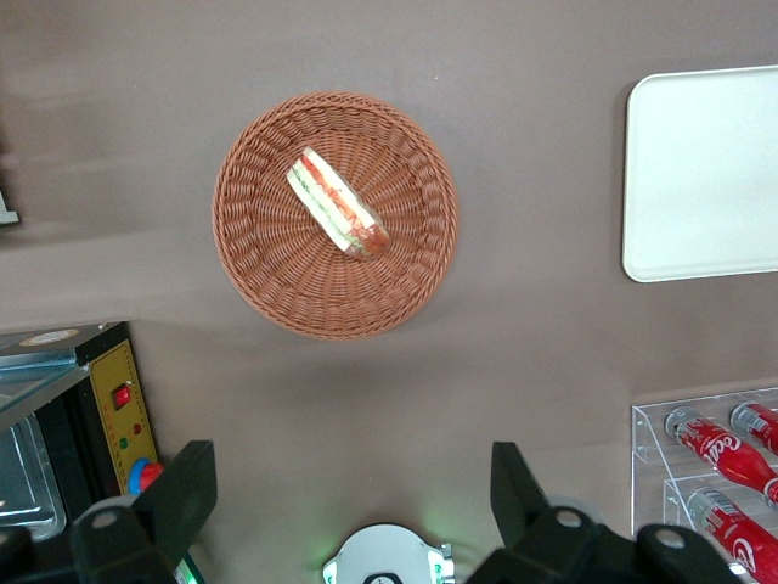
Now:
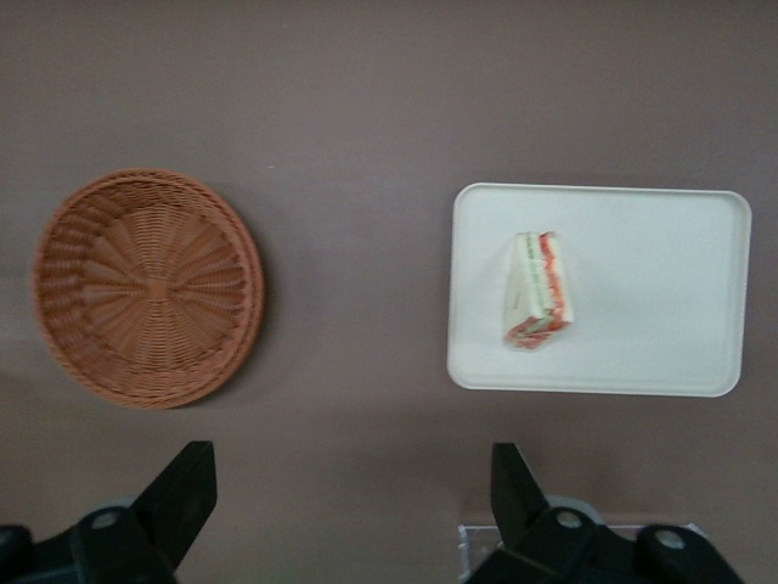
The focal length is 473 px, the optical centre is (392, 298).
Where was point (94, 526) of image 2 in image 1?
on the gripper
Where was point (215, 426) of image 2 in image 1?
[407, 347]
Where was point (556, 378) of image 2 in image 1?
[721, 263]
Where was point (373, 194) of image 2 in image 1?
[545, 96]
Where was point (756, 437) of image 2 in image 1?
out of view
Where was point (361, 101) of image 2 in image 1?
out of view
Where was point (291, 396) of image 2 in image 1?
[473, 310]
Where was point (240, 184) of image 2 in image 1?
[405, 99]
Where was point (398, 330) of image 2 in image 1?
[573, 234]
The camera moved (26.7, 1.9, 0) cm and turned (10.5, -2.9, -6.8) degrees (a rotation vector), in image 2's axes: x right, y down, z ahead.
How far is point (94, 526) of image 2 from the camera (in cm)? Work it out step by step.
Same point in image 1: it moves with the camera, so can't triangulate
Estimated depth ≈ 10.1 cm
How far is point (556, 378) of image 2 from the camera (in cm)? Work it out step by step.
Same point in image 1: (721, 263)
Lens distortion: small
With the camera's turn undone = (721, 263) rotated by (-10.5, 2.9, 6.8) degrees = (758, 393)
Disparity in x = 758 - 556 = 202 px
Pixels from centre = 758 - 392 = 366 px
Depth = (focal length * move right - pixels from centre * move ahead) / disparity = (473 * 26.7 - 366 * 0) / 202 = (12629.1 - 0) / 202 = 12629.1 / 202 = 62.5 cm
